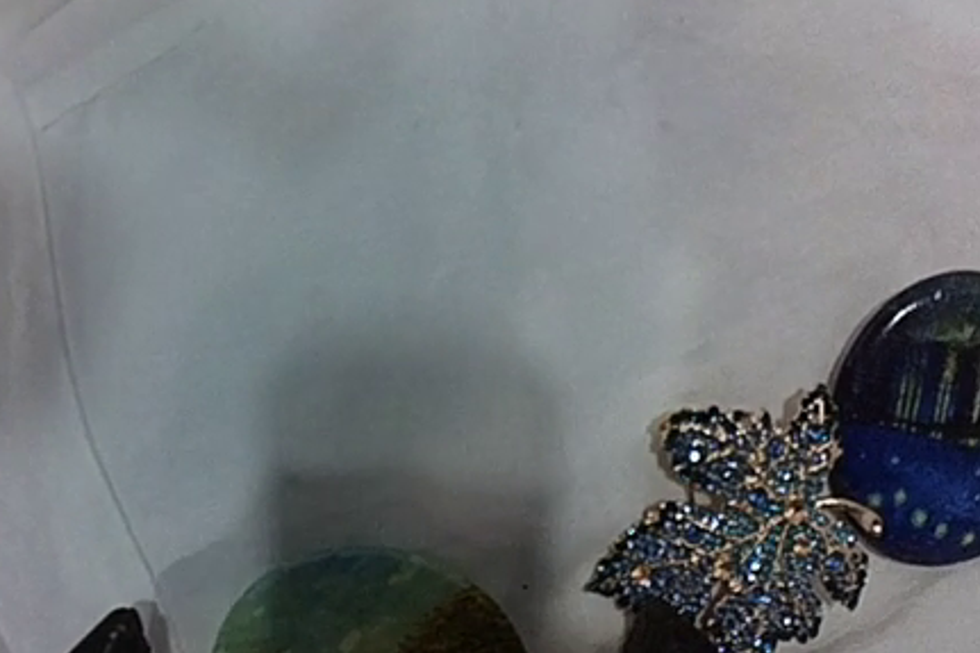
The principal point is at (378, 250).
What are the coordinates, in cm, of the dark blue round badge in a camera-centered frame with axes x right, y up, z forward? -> (8.2, -1.9, 8.9)
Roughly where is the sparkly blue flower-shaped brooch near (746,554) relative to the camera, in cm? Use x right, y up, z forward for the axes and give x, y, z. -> (4.9, -4.1, 9.1)
